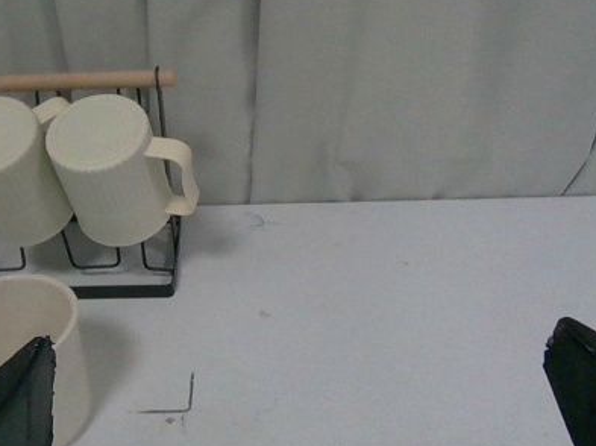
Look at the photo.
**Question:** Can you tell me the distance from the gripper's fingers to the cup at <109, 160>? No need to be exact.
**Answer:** 335 millimeters

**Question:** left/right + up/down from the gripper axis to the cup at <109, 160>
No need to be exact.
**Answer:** 90 millimeters left, then 113 millimeters down

